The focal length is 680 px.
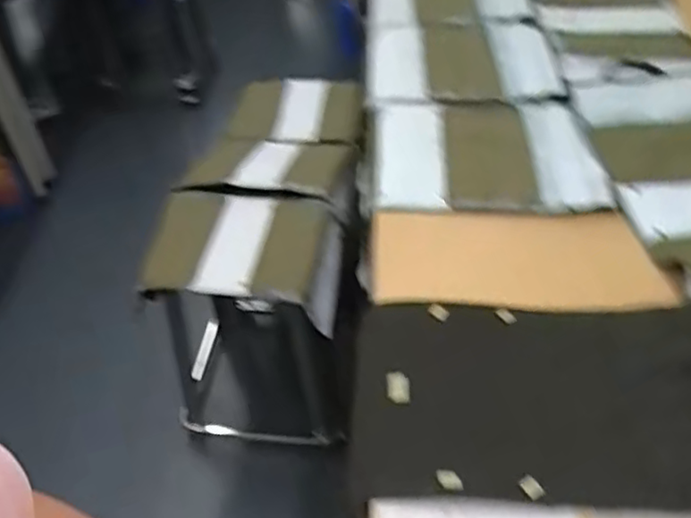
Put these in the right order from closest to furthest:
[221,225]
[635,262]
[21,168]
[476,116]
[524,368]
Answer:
[524,368] → [635,262] → [476,116] → [221,225] → [21,168]

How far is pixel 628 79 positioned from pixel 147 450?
1621mm

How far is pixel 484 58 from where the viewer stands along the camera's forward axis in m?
1.247

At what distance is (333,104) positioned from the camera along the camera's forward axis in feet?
5.227

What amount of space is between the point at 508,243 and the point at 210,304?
1087 millimetres

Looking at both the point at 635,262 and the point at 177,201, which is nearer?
the point at 635,262

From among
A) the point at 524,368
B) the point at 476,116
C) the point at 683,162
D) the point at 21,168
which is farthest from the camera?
the point at 21,168

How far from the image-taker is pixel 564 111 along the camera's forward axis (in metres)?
1.017

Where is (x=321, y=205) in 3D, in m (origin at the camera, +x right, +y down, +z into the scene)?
(-0.044, -0.095, 1.228)

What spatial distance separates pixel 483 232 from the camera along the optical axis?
85.9 centimetres

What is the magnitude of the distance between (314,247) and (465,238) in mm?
383

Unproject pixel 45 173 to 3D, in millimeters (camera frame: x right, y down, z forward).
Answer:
(-959, -273, 2152)

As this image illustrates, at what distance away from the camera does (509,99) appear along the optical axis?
3.437 feet

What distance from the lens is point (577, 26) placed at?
1.222 m

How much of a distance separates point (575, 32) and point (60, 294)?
153.5 centimetres

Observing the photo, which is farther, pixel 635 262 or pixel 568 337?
pixel 635 262

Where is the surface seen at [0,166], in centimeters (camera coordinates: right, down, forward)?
(-104.1, -27.9, 203.0)

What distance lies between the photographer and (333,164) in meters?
1.469

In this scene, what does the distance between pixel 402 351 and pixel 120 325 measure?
1319mm

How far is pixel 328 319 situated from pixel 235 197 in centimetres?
29.0

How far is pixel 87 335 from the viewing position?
1885 millimetres

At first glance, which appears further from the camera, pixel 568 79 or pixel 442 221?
pixel 568 79

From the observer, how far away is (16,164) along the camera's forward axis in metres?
2.063
